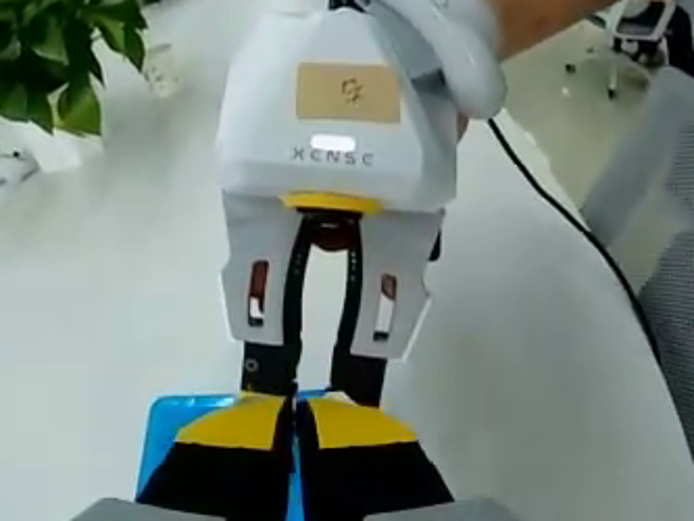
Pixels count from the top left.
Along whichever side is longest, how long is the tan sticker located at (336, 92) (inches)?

approx. 1.0 in

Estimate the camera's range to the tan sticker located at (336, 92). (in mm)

approx. 104 mm

